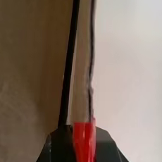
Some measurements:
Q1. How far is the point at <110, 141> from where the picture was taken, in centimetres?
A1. 7.9 centimetres

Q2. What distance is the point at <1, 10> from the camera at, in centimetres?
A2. 10.0 centimetres

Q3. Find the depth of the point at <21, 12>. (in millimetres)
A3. 100 millimetres

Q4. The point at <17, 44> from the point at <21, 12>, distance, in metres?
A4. 0.011 metres

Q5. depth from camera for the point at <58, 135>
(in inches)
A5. 3.4 inches

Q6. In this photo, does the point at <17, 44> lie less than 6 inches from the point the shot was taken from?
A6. yes

